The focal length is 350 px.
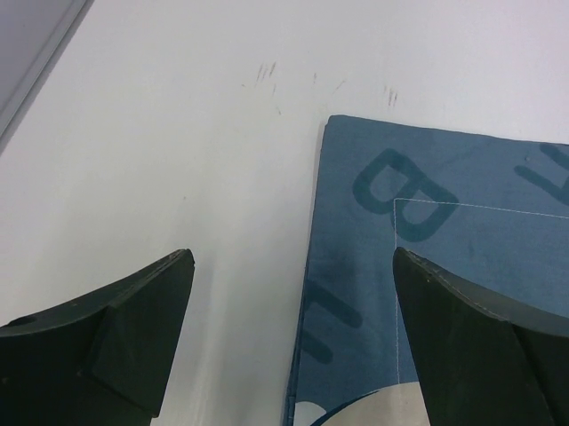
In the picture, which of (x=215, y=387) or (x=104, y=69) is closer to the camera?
(x=215, y=387)

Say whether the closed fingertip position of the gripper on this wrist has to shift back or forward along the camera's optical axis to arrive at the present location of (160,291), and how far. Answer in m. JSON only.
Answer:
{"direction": "back", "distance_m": 0.034}

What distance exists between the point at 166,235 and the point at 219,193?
0.04 meters

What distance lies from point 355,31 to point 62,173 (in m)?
0.24

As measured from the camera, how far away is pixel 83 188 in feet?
0.71

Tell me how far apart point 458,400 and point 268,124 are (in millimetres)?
190

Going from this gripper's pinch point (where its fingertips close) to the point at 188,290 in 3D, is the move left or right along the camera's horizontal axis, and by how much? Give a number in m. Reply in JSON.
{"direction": "left", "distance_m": 0.043}

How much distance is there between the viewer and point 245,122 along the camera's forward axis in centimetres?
23.6

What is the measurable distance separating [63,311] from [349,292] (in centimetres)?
13.4

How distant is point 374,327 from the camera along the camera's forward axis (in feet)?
0.57

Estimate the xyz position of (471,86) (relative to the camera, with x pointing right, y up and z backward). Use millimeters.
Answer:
(130, 90, -244)

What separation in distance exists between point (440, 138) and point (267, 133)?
0.372ft

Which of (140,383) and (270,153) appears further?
(270,153)

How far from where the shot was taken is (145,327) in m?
0.10

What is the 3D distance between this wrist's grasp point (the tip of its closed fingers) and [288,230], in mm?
53

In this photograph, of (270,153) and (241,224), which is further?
(270,153)

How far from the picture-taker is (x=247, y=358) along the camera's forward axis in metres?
0.17

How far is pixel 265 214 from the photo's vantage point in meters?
0.21

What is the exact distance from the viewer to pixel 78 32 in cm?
28.3

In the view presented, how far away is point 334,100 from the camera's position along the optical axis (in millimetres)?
242

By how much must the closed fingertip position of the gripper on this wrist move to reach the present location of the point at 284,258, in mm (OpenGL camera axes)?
(-4, -6, -44)

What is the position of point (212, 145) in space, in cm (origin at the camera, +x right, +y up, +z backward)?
(-5.1, 4.5, -22.8)

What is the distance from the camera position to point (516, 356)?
0.07 metres

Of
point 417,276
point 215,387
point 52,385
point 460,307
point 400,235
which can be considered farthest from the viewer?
point 400,235

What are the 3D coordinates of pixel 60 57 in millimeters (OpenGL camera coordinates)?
(-182, 125, -273)

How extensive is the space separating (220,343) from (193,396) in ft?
0.09

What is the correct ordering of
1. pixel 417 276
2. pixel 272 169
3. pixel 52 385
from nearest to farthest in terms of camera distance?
pixel 52 385
pixel 417 276
pixel 272 169
